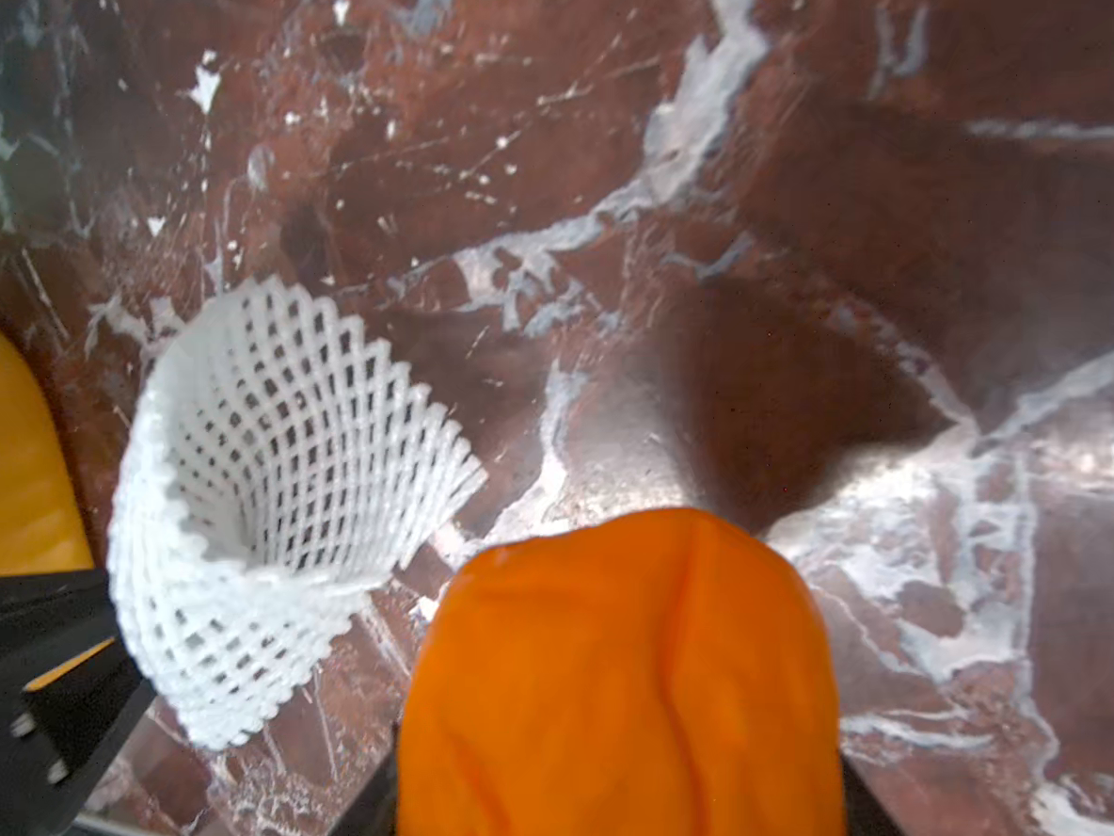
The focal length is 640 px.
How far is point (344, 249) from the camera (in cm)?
16.7
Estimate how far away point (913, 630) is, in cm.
14.1
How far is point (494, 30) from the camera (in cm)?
13.0
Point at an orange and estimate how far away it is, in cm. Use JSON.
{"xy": [620, 773], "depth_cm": 6.5}
